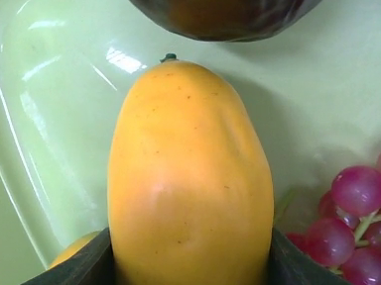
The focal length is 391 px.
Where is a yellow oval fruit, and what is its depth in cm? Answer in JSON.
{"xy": [188, 244], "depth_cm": 10.5}
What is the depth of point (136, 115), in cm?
11.1
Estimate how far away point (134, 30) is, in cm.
16.9
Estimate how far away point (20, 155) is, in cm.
21.3
